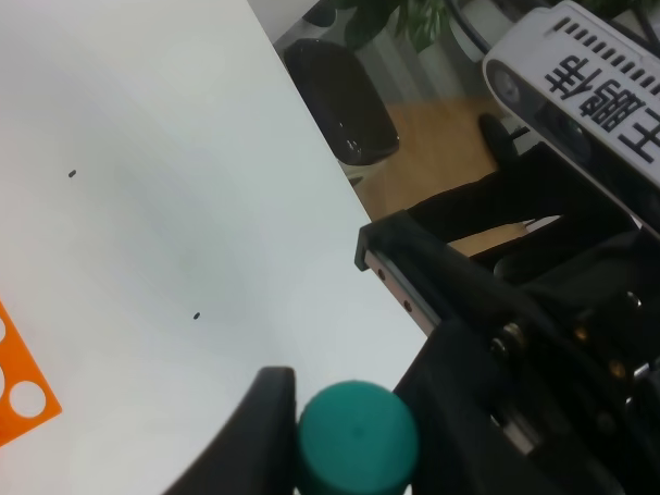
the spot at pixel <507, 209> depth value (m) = 1.35
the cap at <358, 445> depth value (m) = 0.10
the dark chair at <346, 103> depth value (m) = 1.19
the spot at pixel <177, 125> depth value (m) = 0.56
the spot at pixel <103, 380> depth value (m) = 0.39
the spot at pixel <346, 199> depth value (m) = 0.71
